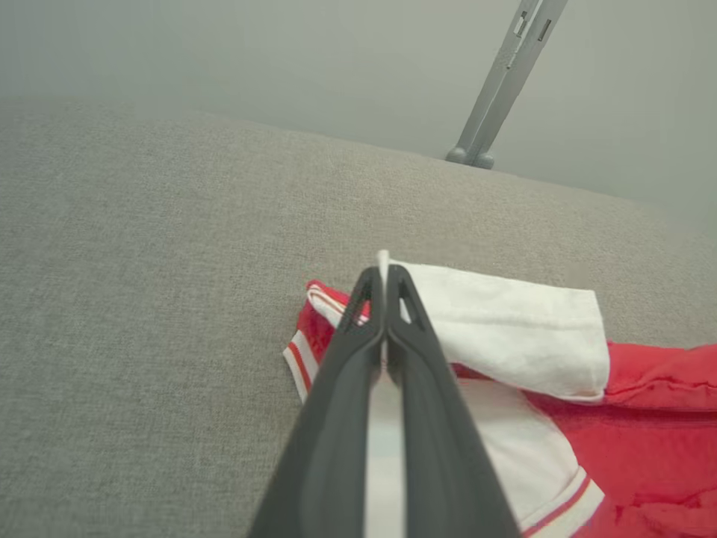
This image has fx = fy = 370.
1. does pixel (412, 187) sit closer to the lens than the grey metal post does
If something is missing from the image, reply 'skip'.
Yes.
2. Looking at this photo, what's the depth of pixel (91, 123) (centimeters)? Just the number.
32.2
